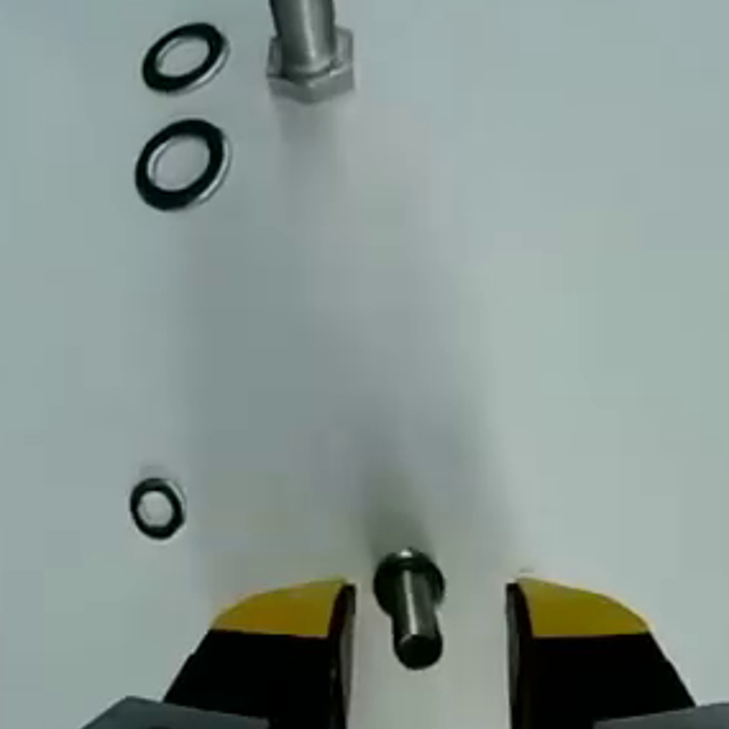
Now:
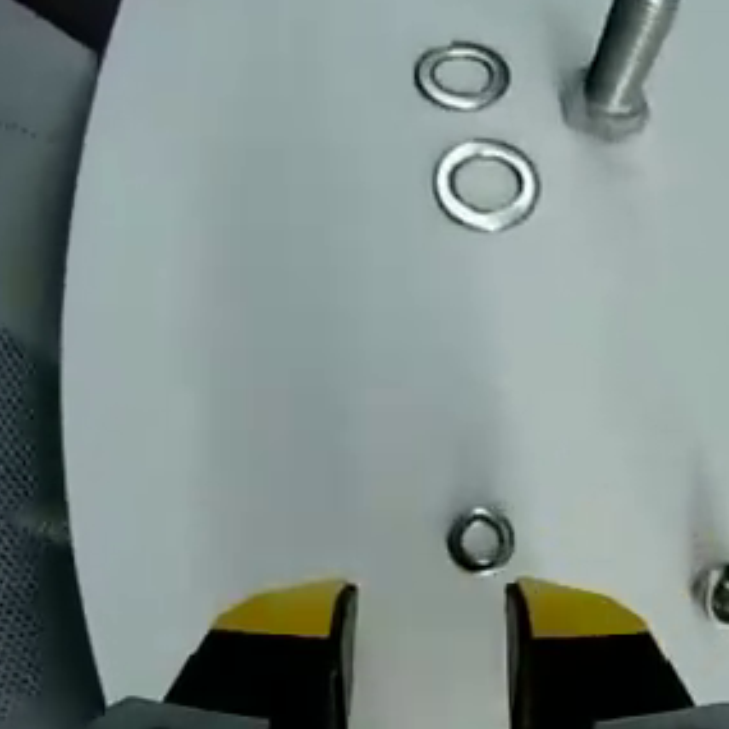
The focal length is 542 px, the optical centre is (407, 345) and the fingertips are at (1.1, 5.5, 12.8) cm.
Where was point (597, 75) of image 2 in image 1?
[286, 33]
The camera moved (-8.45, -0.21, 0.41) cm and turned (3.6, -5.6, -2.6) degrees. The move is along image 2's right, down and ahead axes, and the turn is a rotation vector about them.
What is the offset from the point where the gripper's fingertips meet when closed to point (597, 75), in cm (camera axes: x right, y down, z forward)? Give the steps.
In image 1: (286, 33)
Lens distortion: too large to triangulate
Depth by eye: about 15.9 cm
Right of the camera: about 6.4 cm
Down from the camera: about -9.2 cm
From the fingertips = (right, down, depth) - fingertips = (6.4, -9.2, 15.9) - (1.1, 5.5, 12.8) = (5.3, -14.7, 3.1) cm
Would the fingertips close on that exact spot? no
